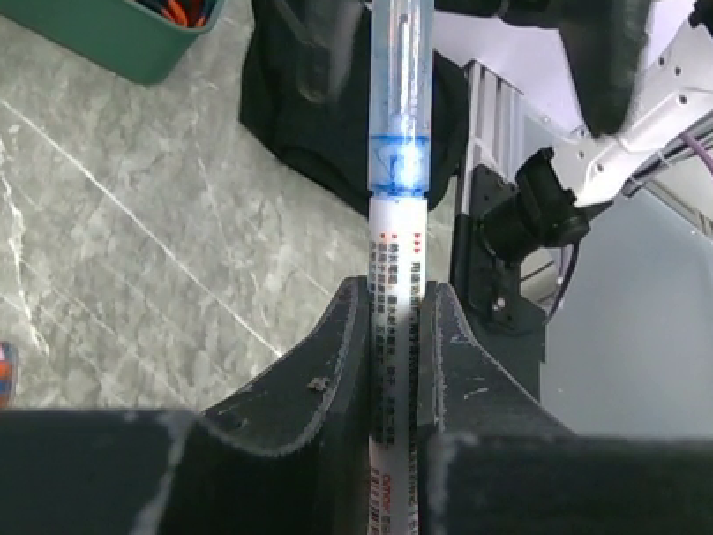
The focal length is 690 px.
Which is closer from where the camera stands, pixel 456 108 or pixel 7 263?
pixel 7 263

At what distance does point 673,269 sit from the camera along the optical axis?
97.1cm

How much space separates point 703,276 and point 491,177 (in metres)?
0.456

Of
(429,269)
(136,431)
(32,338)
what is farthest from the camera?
(429,269)

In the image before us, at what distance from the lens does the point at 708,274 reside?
102.7cm

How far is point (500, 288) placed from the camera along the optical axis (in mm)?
706

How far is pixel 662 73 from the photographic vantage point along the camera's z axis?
496mm

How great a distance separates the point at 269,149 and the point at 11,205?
0.720 feet

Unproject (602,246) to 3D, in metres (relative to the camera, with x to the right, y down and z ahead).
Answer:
(0.324, -0.027, 0.882)

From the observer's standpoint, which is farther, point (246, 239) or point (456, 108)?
point (456, 108)

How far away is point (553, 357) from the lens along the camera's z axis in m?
0.724

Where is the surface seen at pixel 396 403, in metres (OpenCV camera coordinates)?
(0.005, 0.016, 0.084)

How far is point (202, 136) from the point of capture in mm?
591

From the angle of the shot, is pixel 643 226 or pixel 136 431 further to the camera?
pixel 643 226

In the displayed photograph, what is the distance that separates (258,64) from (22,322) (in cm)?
32.0

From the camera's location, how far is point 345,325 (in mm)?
114

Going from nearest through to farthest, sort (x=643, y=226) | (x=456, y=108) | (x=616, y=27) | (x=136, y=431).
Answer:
1. (x=136, y=431)
2. (x=616, y=27)
3. (x=456, y=108)
4. (x=643, y=226)

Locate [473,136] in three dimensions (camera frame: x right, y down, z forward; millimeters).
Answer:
(142, -157, 815)

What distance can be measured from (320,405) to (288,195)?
21.38 inches

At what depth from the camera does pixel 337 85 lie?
119 mm

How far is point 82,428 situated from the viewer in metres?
0.036

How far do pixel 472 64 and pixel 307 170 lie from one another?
385mm

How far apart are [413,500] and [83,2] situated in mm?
551
